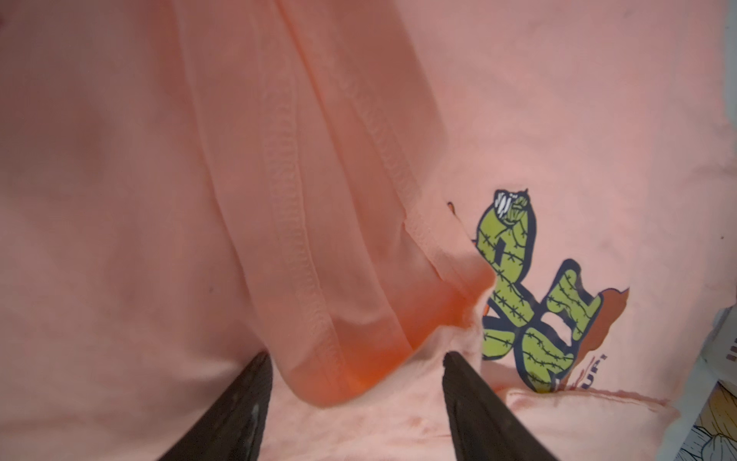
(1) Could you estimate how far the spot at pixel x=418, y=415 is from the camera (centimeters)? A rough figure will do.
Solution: 13 centimeters.
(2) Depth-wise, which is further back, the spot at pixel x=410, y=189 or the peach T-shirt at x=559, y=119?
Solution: The peach T-shirt at x=559, y=119.
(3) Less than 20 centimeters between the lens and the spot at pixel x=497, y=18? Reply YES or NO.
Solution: YES.
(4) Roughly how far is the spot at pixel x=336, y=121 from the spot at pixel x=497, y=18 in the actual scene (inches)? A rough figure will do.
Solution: 3 inches.
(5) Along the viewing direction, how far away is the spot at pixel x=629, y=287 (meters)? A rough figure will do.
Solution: 0.20 meters.
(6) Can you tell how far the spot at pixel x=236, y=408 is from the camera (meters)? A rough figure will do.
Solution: 0.07 meters.
